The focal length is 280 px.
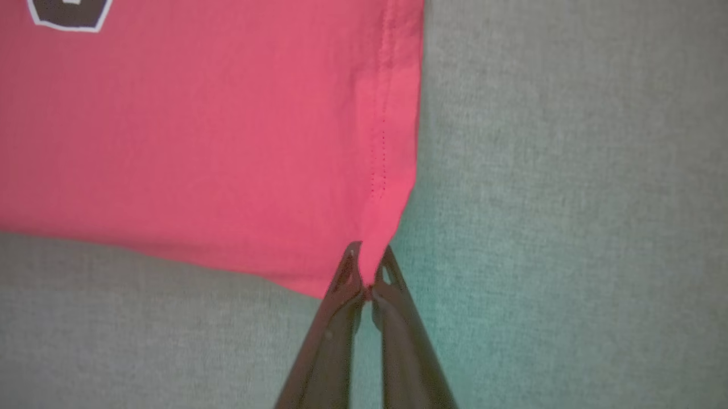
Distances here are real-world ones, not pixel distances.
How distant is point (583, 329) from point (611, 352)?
19 mm

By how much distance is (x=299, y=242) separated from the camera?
0.377ft

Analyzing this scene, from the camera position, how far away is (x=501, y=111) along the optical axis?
126 mm

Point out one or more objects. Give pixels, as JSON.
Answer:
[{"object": "red hem", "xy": [398, 142]}]

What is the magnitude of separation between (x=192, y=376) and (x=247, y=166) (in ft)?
0.34

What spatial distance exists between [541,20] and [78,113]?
0.701ft

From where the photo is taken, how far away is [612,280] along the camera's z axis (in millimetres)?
127

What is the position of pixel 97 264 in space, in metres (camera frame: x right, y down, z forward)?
(-0.126, 0.017, 0.128)

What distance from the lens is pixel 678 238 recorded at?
12.7 centimetres

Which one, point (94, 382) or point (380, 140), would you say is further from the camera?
point (94, 382)

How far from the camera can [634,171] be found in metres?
0.13

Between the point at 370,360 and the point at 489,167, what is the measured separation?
100 millimetres

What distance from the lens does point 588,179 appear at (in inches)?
4.98

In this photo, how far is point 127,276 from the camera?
0.13 meters

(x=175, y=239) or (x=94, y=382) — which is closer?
(x=175, y=239)

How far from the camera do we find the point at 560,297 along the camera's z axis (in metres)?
0.13

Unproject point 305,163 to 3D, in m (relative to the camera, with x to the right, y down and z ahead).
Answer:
(-0.025, -0.026, 0.116)
